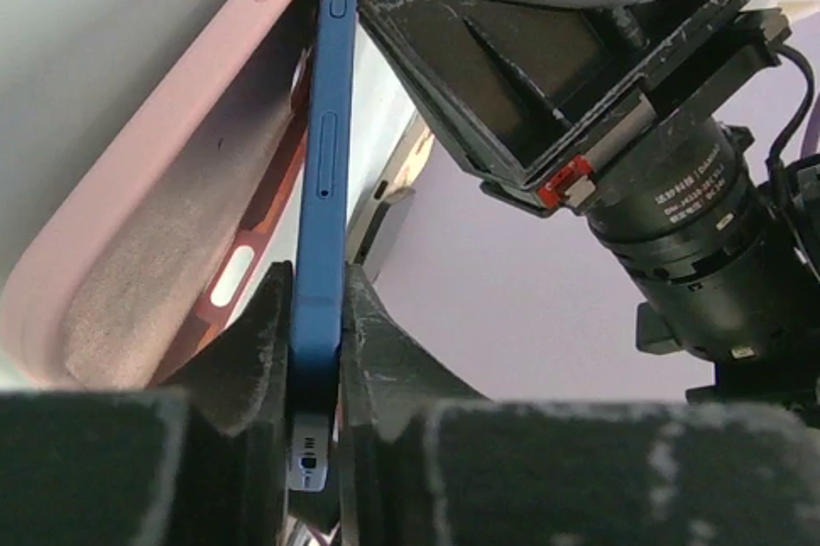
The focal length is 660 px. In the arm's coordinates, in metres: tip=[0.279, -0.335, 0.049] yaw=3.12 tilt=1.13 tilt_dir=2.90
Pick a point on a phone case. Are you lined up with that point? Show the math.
Phone case: at (169, 229)
Spot straight below the gripper: (185, 219)
Offset right in the picture: about -0.005 m
Offset up in the picture: about 0.005 m
Picture right, in the arm's axes = (cos(yaw), sin(yaw)) = (cos(3.12), sin(3.12)) = (-1.000, 0.022)
Picture up, in the arm's axes = (-sin(yaw), cos(yaw)) = (-0.022, -1.000)
Move = offset right * picture right + offset up * picture up = -0.005 * (-1.000, 0.022) + 0.005 * (-0.022, -1.000) = (0.005, -0.005) m
New position = tip + move = (0.279, -0.335) + (0.005, -0.005) = (0.284, -0.340) m
Length of the move = sqrt(0.005^2 + (-0.005)^2) = 0.007 m
Lined up (within 0.02 m)? 0.007 < 0.02, so yes
